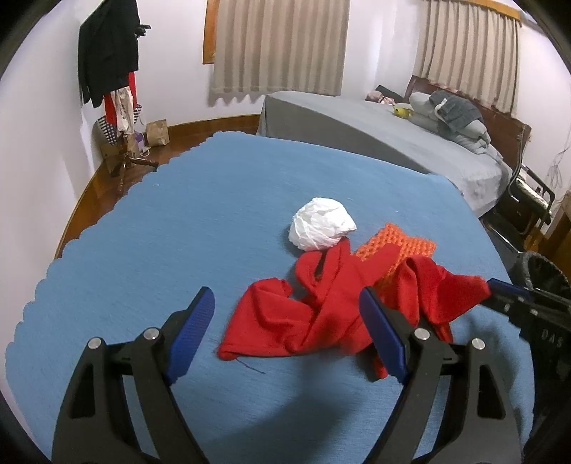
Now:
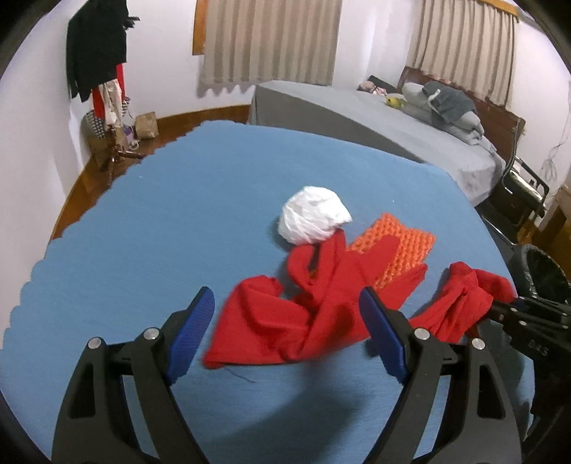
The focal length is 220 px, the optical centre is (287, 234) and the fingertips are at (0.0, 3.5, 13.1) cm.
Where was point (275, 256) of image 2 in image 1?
[285, 261]
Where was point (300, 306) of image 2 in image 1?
[305, 305]
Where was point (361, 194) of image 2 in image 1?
[366, 204]
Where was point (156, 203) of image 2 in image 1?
[172, 210]
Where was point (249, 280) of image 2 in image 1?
[261, 282]
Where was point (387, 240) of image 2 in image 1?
[389, 248]
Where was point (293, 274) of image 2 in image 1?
[301, 277]
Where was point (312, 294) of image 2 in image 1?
[316, 294]
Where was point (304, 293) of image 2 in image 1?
[310, 294]
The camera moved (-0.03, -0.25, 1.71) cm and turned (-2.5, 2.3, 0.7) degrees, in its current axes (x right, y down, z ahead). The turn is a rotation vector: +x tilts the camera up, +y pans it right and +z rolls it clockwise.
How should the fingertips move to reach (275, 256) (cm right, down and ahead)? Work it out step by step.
Match in image 1: (285, 261)
Lens distortion: small
With the camera's turn undone = (285, 261) rotated by (2.5, -2.3, -0.7) degrees = (276, 251)
Shift in y = 251 - 256 = -5 px, too small to triangulate
Depth ~ 18.7 cm
Right of the camera = (x - centre x) * depth / focal length = (275 - 287) * 18.7 / 220 = -1.0 cm
Down from the camera = (y - centre y) * depth / focal length = (256 - 234) * 18.7 / 220 = 1.9 cm
Offset = (right, down, depth) - fingertips = (-1.0, 1.9, 18.7) - (0.0, 3.5, 13.1) = (-1.0, -1.6, 5.6) cm
Between the fingers? no
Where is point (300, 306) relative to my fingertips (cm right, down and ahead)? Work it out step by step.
Match in image 1: (305, 305)
Lens distortion: small
With the camera's turn undone = (305, 305) rotated by (2.5, -2.3, -0.7) degrees = (297, 294)
Shift in y = 294 - 306 = -12 px
Pixels from centre = 294 - 234 = 60 px
Depth = (focal length * move down - pixels from centre * move ahead) / shift = (220 * (-0.25) - 60 * 1.71) / (-12) = (-55 - 102.6) / (-12) = -157.6 / (-12) = 13.1 cm
Right of the camera ~ 0.8 cm
Down from the camera ~ 4.5 cm
Offset = (right, down, depth) - fingertips = (0.8, 4.5, 13.1) - (0.0, 3.5, 13.1) = (0.8, 1.0, 0.0) cm
Between the fingers? maybe
